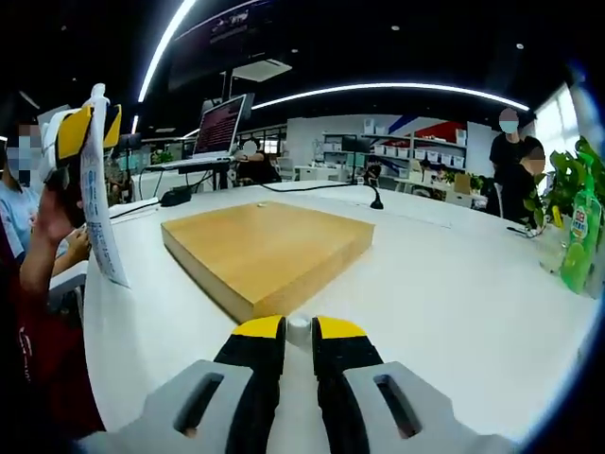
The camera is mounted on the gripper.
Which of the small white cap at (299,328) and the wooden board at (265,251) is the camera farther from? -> the wooden board
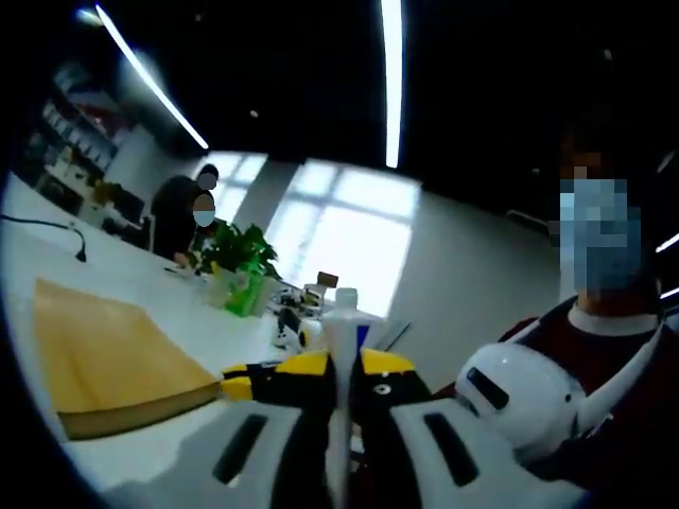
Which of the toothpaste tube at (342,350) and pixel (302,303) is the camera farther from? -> pixel (302,303)
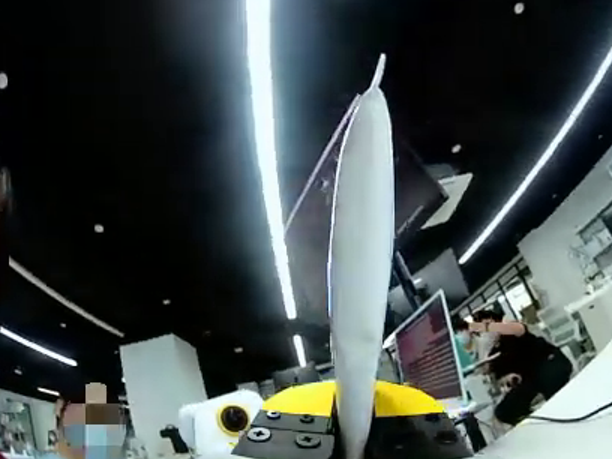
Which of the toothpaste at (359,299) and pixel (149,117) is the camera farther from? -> pixel (149,117)
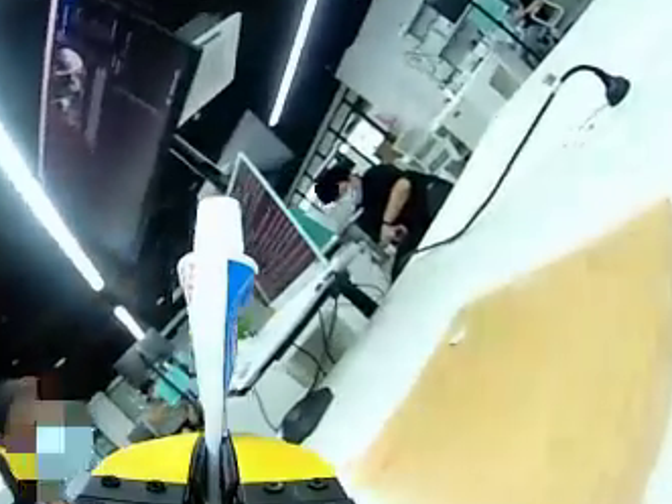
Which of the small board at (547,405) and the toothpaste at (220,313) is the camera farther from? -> the small board
